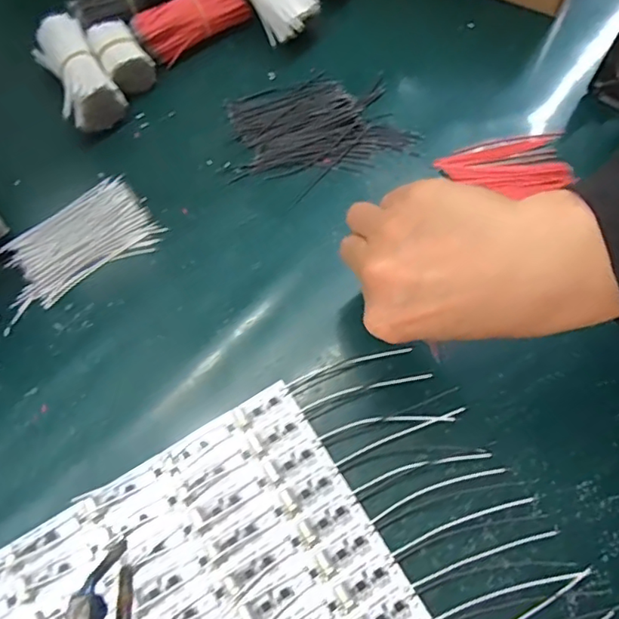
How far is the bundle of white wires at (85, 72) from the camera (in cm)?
41.4
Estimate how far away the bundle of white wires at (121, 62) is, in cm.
42.6
